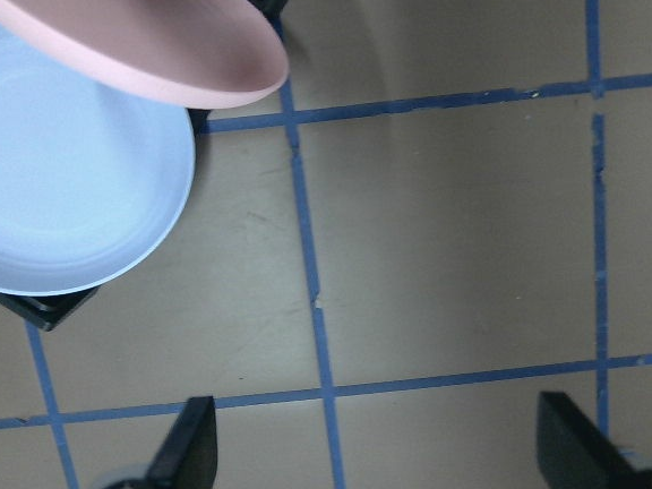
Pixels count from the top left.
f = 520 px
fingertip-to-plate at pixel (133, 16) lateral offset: Left by 11.6 cm.
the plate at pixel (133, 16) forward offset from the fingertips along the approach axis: 12.7 cm.
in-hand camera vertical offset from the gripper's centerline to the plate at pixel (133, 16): Up by 14.9 cm.
